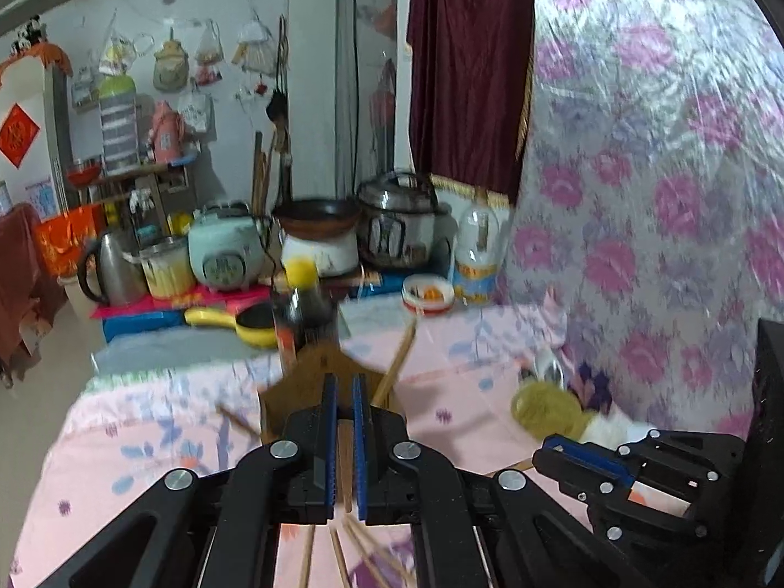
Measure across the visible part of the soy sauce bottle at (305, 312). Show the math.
Actual size: about 7.0 cm
Endpoints: (274, 318), (335, 307)
Size in pixels = sqrt((335 - 274)^2 + (318 - 307)^2) = 62 px
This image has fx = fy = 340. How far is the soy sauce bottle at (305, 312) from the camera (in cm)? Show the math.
Distance from the camera = focal length * actual size / size in pixels = 340 * 7.0 / 62 = 38.4 cm
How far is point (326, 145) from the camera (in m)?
2.108
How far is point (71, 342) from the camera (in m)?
1.409
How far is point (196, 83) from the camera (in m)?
1.772
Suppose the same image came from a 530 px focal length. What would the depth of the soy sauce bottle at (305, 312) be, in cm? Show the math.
Distance from the camera = focal length * actual size / size in pixels = 530 * 7.0 / 62 = 59.8 cm
